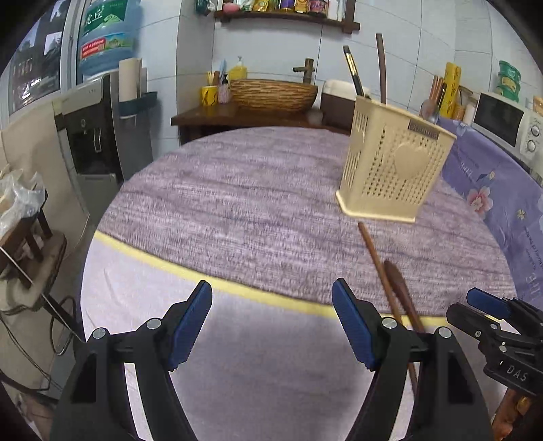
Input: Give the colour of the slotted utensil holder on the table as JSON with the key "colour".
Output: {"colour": "cream"}
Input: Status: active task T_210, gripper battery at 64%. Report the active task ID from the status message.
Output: T_210
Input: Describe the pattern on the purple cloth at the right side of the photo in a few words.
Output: pale flowers
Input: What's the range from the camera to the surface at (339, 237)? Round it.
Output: 24 cm.
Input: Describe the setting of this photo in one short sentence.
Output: It is a kitchen or dining area with a large round table and a tiled wall.
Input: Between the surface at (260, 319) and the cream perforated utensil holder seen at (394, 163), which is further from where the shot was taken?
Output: The cream perforated utensil holder seen at (394, 163).
